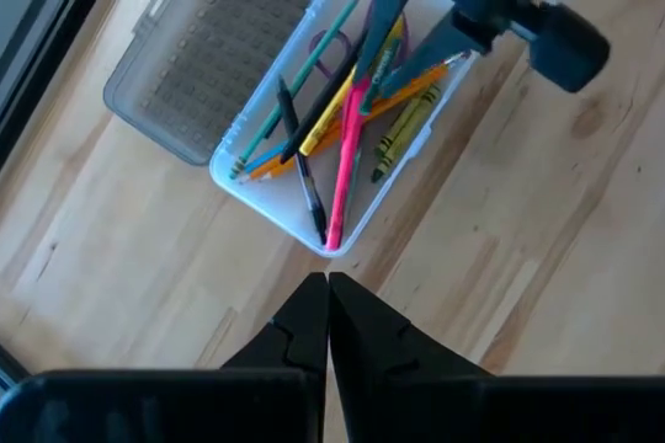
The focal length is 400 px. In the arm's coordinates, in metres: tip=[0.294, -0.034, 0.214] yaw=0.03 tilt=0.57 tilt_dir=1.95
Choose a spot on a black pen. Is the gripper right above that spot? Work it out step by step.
Black pen: pixel (283, 96)
Going straight down, the gripper lands at: (369, 297)
Error right in the image ≈ -0.061 m
Error up in the image ≈ 0.162 m
Image right, in the arm's axes = (cos(yaw), sin(yaw)) = (cos(0.03), sin(0.03)) = (1.000, 0.030)
Image up, in the arm's axes = (-sin(yaw), cos(yaw)) = (-0.030, 1.000)
Move = error right × image right + error up × image up = -0.061 × (1.000, 0.030) + 0.162 × (-0.030, 1.000) = (-0.066, 0.160) m
Goal = tip + move = (0.294, -0.034) + (-0.066, 0.160) = (0.228, 0.126) m
Length of the move = √((-0.066)² + 0.160²) = 0.173 m
Lined up (within 0.02 m)? 0.173 ≥ 0.02, so no
